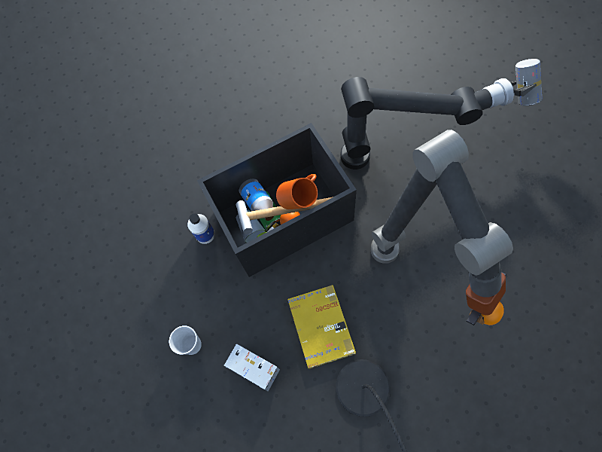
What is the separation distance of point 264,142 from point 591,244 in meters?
1.094

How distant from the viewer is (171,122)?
1.758m

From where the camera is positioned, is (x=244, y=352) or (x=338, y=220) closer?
(x=244, y=352)

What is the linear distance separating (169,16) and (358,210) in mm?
1133

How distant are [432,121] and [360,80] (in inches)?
18.14

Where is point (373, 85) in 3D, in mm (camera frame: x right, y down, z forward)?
(263, -508, 1759)

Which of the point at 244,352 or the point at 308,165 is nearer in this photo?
the point at 244,352

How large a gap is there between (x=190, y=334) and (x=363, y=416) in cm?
54.8

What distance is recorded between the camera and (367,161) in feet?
5.314

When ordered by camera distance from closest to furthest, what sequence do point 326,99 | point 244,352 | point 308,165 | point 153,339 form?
point 244,352 → point 153,339 → point 308,165 → point 326,99

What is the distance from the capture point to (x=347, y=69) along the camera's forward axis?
179.4 cm

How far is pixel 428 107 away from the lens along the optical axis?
1.377 metres

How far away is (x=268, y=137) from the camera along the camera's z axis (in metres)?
1.705

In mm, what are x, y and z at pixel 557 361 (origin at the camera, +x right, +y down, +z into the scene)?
(717, 378, 1358)

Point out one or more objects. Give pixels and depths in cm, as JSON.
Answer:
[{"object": "cup", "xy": [184, 340], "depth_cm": 144.5}, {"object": "book", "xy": [321, 327], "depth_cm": 141.1}, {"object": "box", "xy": [252, 367], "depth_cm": 134.1}, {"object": "mug", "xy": [299, 193], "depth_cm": 143.0}]

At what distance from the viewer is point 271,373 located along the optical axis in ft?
4.368

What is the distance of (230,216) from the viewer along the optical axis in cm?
159.5

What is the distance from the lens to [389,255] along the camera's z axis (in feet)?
4.832
